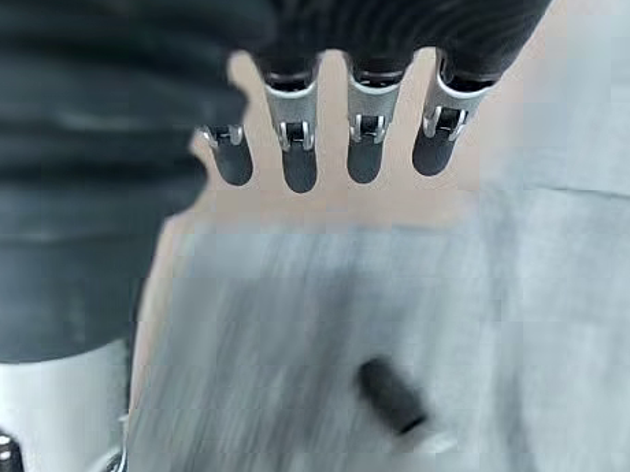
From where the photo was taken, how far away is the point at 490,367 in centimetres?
53.7

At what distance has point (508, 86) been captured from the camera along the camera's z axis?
0.611 metres

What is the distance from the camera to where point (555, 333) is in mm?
539

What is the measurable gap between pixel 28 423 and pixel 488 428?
563mm

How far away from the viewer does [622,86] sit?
1.954 ft

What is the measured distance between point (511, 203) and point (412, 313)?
18.9cm

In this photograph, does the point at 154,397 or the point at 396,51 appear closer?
the point at 396,51

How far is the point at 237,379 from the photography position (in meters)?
0.561

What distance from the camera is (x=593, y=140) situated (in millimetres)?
585

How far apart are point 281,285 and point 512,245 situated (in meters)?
0.301

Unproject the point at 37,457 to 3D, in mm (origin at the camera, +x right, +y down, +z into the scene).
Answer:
(-49, 39, 69)

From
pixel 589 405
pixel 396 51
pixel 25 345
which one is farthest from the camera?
pixel 589 405

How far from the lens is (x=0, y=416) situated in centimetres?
6.4

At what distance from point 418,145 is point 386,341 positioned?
421 mm

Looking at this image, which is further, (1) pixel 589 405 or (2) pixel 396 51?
(1) pixel 589 405

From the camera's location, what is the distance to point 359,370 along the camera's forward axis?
550mm

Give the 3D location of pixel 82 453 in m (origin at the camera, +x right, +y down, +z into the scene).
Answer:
(-0.043, 0.040, 0.074)

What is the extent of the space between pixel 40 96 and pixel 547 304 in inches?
23.58

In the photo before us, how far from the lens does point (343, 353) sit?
55.7cm

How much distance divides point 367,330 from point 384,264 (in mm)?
90

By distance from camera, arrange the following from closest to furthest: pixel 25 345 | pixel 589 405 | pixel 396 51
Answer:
1. pixel 25 345
2. pixel 396 51
3. pixel 589 405

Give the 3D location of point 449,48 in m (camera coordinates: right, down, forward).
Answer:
(0.030, -0.042, 0.105)

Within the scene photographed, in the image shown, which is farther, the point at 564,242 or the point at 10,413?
the point at 564,242
